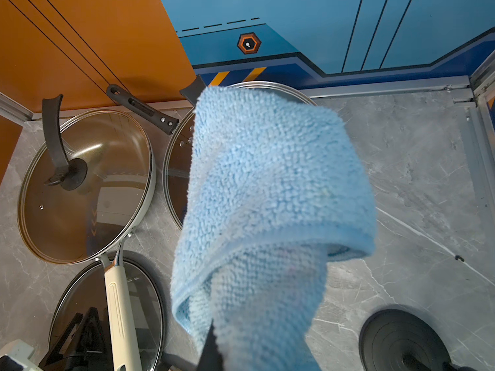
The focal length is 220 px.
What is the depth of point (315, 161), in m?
0.075
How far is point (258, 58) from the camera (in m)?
0.464
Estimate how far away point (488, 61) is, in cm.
41.5
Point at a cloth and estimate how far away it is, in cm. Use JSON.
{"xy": [269, 200], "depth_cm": 7.3}
